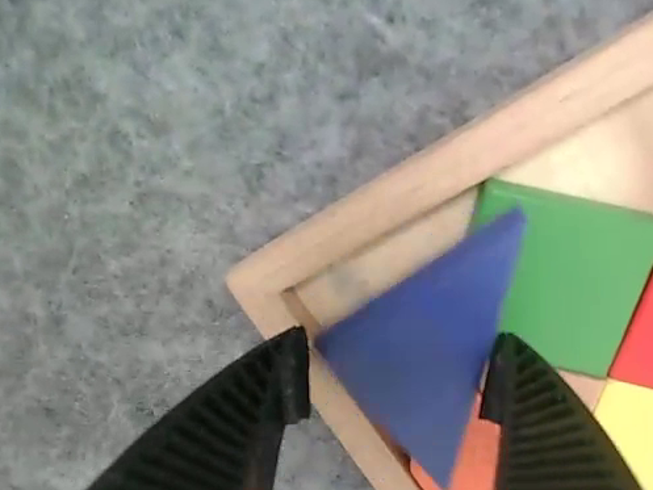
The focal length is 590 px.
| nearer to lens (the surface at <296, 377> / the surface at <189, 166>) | The surface at <296, 377>. |
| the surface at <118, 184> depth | 6 inches. |
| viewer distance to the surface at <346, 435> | 6 inches. |
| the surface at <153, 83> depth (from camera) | 5 inches. |
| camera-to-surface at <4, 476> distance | 7 inches. |
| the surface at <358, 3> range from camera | 5 inches. |
